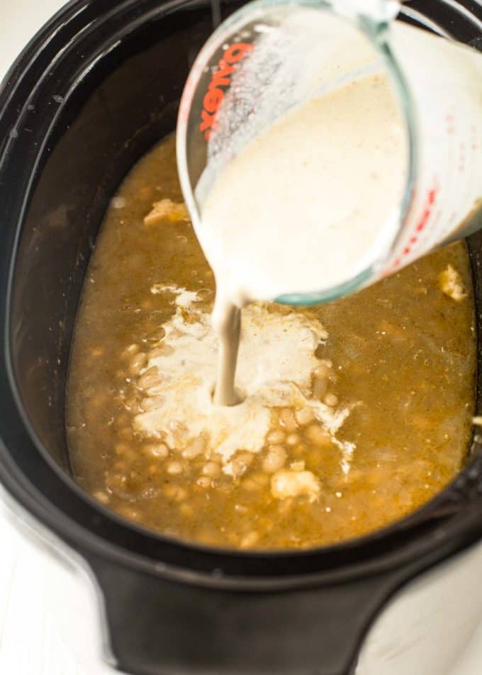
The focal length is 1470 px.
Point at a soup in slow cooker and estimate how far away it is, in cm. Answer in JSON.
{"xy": [294, 356], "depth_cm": 79.6}
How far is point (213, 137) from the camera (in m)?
0.742
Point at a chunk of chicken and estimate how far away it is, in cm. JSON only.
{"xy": [295, 484], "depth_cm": 74.1}
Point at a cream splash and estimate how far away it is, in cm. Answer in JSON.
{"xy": [256, 380], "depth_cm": 78.7}
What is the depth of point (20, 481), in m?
0.647
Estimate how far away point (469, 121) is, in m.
0.671
